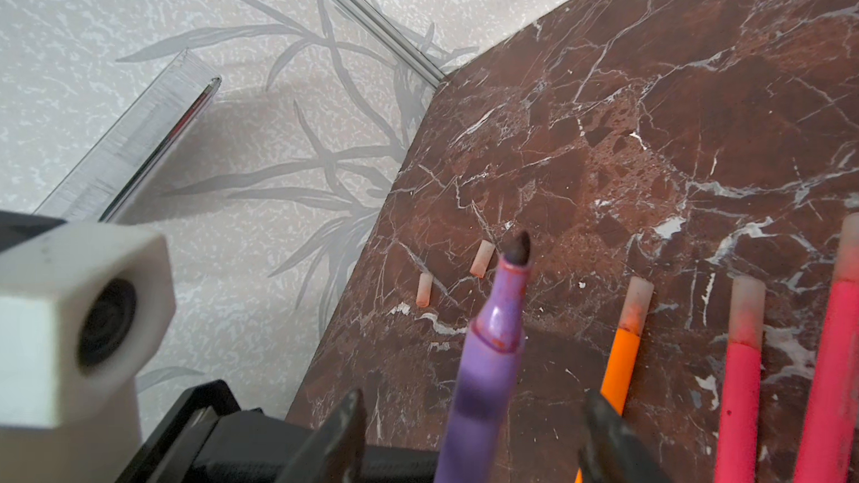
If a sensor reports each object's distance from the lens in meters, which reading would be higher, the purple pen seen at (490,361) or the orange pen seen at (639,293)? the orange pen
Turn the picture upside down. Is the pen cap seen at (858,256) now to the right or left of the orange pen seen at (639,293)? left
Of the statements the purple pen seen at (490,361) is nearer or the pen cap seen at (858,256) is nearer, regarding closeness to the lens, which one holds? the purple pen is nearer
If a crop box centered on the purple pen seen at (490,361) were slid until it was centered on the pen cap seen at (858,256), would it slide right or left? right
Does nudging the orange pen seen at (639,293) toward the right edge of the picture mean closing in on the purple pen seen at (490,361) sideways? no
